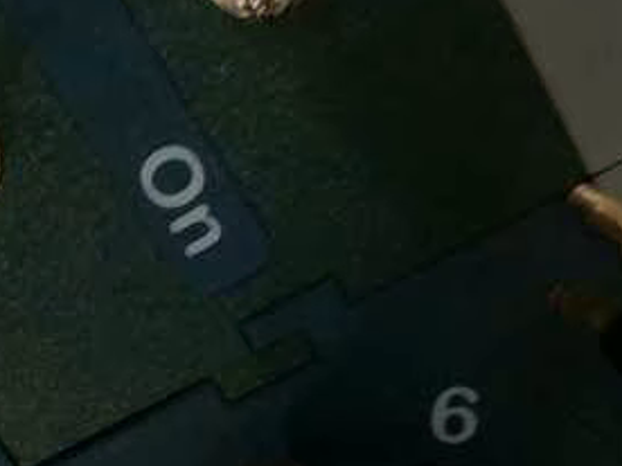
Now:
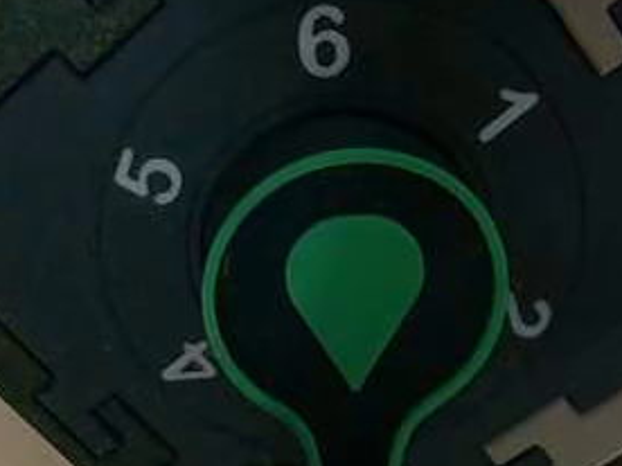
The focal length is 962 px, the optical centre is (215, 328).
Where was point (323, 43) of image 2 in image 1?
[454, 416]
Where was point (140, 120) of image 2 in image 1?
[274, 447]
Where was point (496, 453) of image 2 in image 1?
out of view
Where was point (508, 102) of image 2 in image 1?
out of view
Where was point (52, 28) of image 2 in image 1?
[211, 360]
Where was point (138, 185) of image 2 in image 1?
out of view
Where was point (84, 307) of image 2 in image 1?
out of view
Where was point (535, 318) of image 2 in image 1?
out of view
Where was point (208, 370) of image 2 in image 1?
out of view
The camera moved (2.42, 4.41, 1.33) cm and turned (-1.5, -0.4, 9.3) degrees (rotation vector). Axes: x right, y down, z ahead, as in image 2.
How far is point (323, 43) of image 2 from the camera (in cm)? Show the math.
In image 1: (454, 416)
Lens distortion: small
Without the rotation = (454, 416) rotated by (1.5, 0.4, -9.3) degrees = (470, 351)
Parallax in y = 351 - 43 = 308 px
Pixels from centre = 351 - 328 = 23 px
Depth = (focal length × move down - pixels from centre × move ahead) / parallax = (962 × 4.41 - 23 × 1.33) / 308 = (4242.42 - 30.59) / 308 = 4211.83 / 308 = 13.7 cm
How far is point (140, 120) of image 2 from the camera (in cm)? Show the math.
In image 1: (274, 447)
Lens distortion: small
Without the rotation = (274, 447) rotated by (1.5, 0.4, -9.3) degrees = (297, 410)
Parallax in y = 410 - 120 = 290 px
Pixels from centre = 410 - 328 = 82 px
Depth = (focal length × move down - pixels from centre × move ahead) / parallax = (962 × 4.41 - 82 × 1.33) / 290 = (4242.42 - 109.06) / 290 = 4133.36 / 290 = 14.3 cm
